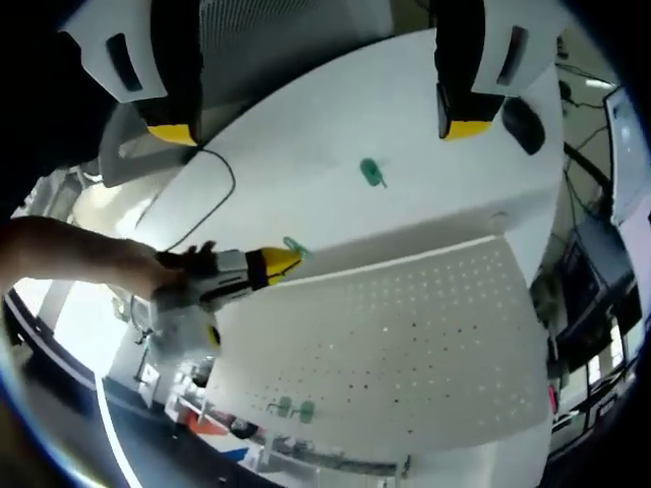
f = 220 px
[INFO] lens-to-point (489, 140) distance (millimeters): 229
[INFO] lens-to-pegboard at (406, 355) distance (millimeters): 290
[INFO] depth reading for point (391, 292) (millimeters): 391
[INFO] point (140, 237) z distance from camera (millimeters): 575
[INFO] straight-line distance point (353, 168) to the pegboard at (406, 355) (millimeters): 306
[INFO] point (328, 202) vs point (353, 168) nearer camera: point (353, 168)
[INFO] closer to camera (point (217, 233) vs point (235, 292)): point (235, 292)
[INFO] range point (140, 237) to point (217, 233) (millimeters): 410
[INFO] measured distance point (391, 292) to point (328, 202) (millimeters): 205
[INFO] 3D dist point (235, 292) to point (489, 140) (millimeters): 412
